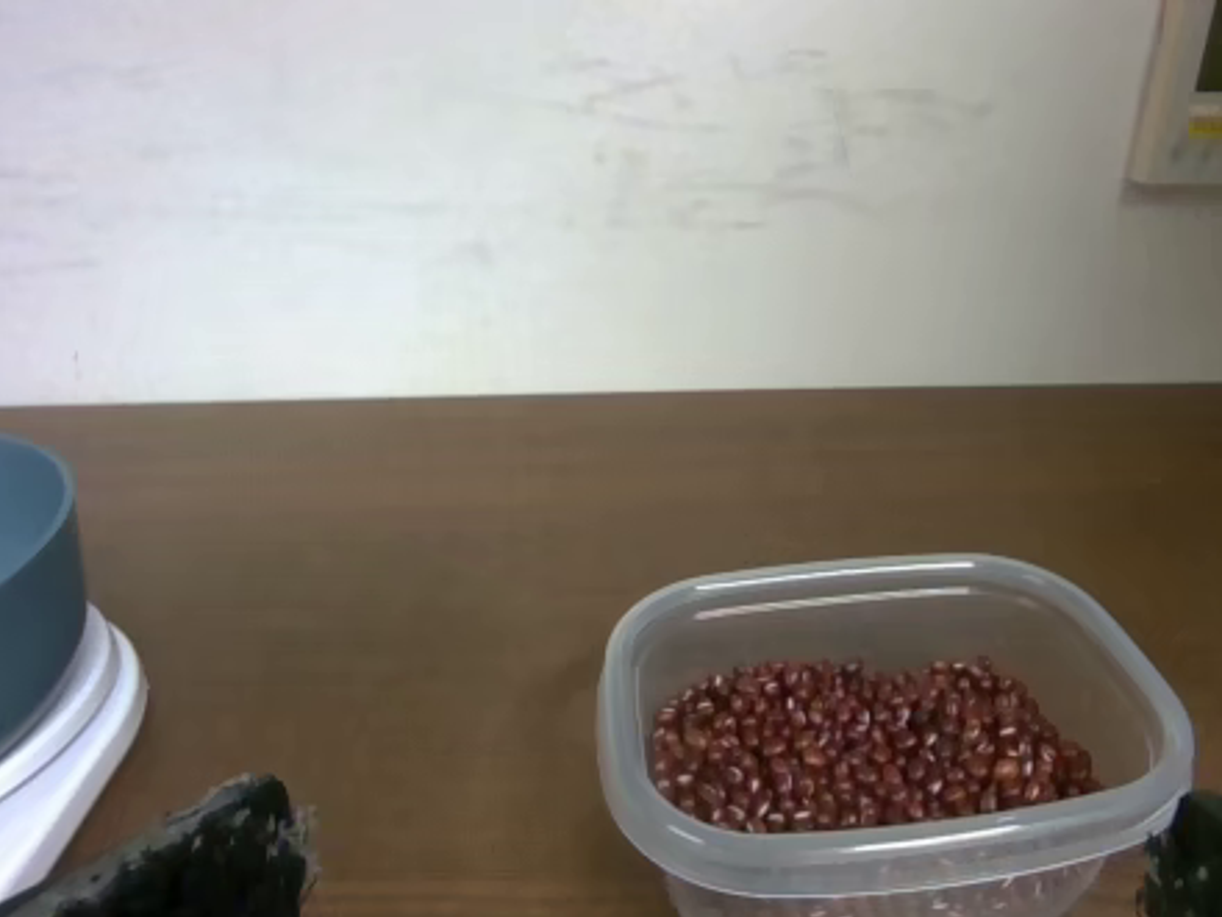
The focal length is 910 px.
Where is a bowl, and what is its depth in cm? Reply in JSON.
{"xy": [890, 623], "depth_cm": 31.2}
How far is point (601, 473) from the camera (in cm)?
52.3
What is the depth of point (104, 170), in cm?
52.6
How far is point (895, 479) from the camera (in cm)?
52.6
